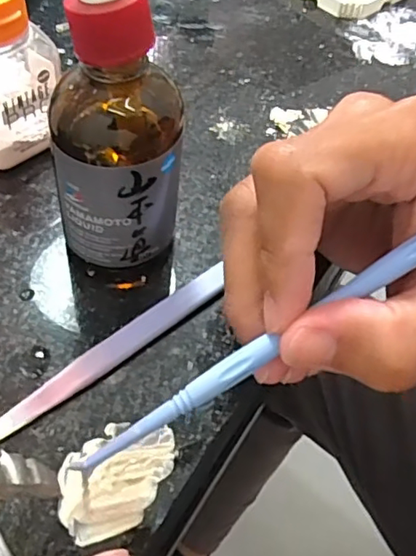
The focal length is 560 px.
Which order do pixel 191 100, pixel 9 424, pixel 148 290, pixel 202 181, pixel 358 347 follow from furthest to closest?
pixel 191 100
pixel 202 181
pixel 148 290
pixel 9 424
pixel 358 347

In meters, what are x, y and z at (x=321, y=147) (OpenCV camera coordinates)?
(0.028, -0.033, 0.141)

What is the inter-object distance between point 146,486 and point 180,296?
63 millimetres

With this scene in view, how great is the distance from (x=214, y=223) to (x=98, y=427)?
92mm

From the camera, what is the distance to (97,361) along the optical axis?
18.7cm

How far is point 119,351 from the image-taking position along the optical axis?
0.19 m

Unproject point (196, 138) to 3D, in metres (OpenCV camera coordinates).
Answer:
(-0.005, -0.065, 0.256)

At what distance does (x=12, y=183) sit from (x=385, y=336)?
16.0cm

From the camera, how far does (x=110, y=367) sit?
0.19 meters

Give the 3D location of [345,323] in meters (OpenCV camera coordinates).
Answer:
(0.034, 0.011, 0.148)

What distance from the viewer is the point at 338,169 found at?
0.14 m

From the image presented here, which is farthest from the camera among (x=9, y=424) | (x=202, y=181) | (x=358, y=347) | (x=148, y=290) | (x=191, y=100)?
(x=191, y=100)

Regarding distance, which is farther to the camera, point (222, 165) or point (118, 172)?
point (222, 165)

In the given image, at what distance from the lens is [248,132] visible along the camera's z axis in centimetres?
26.1

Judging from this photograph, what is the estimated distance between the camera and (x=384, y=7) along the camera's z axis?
33.5 centimetres

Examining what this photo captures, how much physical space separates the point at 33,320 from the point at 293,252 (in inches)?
3.90

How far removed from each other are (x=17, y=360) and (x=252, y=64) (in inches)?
7.73

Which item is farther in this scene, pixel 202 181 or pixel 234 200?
pixel 202 181

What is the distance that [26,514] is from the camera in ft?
0.53

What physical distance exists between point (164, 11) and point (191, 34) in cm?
2.8

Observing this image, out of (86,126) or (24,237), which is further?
(24,237)

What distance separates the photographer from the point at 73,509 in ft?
0.54

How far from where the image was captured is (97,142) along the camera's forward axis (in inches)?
6.33
